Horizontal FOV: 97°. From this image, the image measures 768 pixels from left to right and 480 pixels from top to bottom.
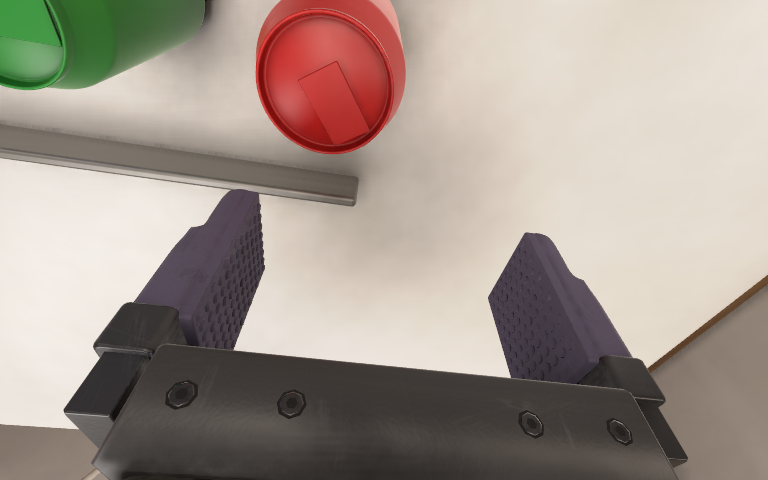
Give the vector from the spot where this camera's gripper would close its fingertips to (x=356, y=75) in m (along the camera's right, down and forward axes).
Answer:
(-0.010, -0.056, -0.025)

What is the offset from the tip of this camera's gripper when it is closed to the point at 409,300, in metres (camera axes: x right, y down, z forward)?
(0.023, 0.054, 0.195)

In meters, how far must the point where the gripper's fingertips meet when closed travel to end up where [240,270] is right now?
0.05

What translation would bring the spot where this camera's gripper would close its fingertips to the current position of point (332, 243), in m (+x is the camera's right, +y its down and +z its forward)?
(-0.044, -0.001, 0.149)

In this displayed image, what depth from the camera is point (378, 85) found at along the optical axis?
4.27 inches

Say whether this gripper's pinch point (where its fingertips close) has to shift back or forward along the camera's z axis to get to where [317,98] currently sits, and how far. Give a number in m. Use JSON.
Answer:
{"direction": "back", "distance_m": 0.021}

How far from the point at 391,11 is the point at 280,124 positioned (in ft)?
0.22

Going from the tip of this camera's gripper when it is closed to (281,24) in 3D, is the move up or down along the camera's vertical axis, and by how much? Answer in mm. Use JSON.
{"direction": "up", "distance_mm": 65}

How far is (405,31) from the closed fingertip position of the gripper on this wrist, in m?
0.13

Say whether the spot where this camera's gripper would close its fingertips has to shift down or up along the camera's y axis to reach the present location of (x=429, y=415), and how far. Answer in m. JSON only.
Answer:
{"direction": "down", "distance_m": 0.027}

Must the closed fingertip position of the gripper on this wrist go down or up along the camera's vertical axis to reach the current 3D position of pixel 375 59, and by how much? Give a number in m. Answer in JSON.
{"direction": "up", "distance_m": 0.059}

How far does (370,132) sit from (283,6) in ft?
0.15

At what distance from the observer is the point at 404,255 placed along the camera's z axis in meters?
0.29

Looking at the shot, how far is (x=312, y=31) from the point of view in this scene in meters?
0.10

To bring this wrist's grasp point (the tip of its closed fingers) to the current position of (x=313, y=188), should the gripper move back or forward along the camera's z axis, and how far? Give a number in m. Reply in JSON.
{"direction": "forward", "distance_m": 0.085}

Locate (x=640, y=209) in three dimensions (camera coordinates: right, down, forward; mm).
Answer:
(194, -23, 257)

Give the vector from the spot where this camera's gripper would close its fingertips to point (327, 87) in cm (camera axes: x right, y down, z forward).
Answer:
(-1.9, -5.3, -2.4)

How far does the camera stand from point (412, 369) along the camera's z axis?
6.7 centimetres

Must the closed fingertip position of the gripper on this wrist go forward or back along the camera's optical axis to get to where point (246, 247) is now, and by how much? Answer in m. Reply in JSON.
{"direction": "back", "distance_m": 0.023}
